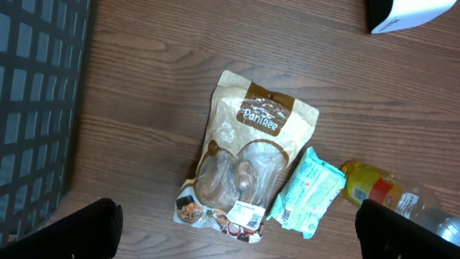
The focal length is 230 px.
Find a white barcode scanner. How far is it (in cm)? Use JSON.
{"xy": [395, 14], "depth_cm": 29.3}
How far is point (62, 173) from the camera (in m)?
0.294
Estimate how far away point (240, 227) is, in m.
0.335
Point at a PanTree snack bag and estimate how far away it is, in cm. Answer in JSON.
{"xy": [262, 122], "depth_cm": 33.2}
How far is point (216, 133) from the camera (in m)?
0.320
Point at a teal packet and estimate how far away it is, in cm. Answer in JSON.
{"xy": [315, 184], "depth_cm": 33.6}
